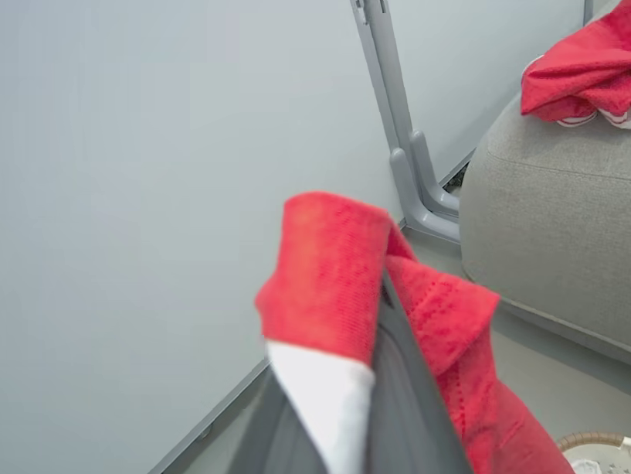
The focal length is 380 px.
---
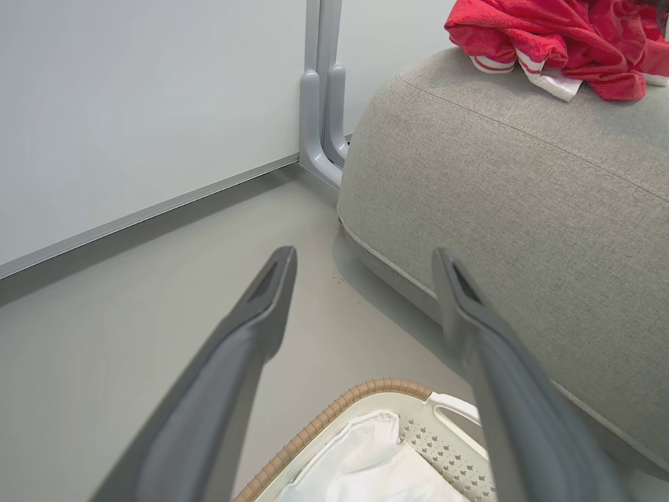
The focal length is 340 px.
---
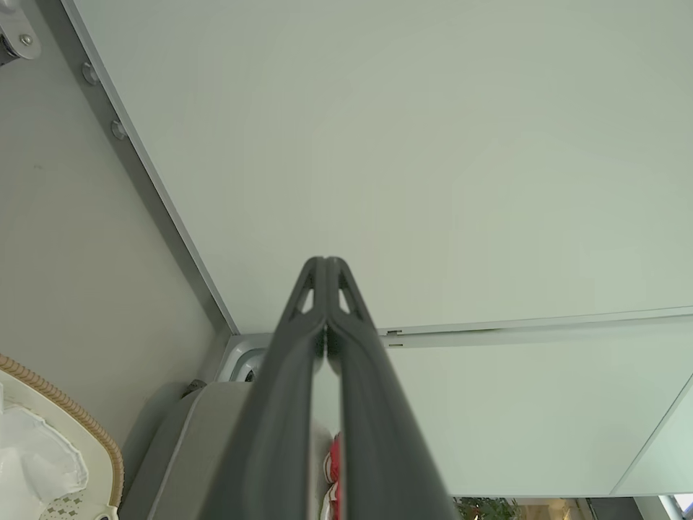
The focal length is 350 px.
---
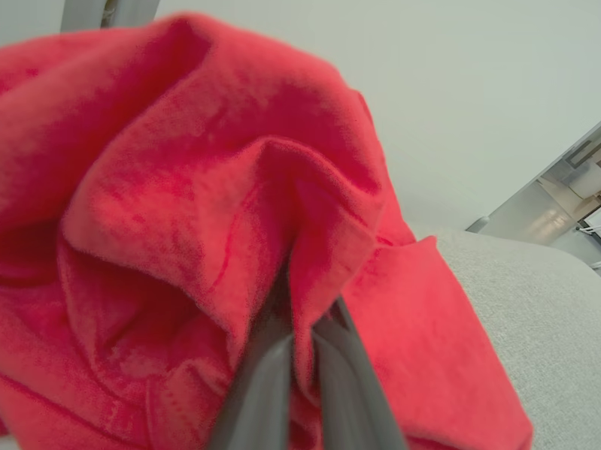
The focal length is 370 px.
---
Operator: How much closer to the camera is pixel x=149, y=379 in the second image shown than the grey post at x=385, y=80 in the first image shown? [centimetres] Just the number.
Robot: 29.5
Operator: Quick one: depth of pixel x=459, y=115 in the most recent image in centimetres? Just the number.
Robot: 72.5
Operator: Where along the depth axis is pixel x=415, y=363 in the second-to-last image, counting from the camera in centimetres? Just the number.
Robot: 96.4
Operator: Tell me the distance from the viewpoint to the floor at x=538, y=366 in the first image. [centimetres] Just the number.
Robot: 52.7
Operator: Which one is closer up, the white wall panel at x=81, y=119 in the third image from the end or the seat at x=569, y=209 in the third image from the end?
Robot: seat
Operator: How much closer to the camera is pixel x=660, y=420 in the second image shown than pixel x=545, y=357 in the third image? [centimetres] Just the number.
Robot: 63.6
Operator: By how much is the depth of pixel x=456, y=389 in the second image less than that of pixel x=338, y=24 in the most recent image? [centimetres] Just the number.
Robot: 10.6
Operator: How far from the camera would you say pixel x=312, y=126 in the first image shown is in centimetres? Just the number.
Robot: 62.3
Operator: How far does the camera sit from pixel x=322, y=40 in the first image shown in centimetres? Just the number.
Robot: 59.6
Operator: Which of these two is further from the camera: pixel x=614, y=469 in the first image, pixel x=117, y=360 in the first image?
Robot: pixel x=117, y=360 in the first image
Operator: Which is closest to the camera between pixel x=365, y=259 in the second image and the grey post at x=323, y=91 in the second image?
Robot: pixel x=365, y=259 in the second image
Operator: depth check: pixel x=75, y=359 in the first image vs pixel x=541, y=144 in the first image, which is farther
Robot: pixel x=75, y=359 in the first image
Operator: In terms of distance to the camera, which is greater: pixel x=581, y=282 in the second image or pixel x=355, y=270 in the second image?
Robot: pixel x=355, y=270 in the second image
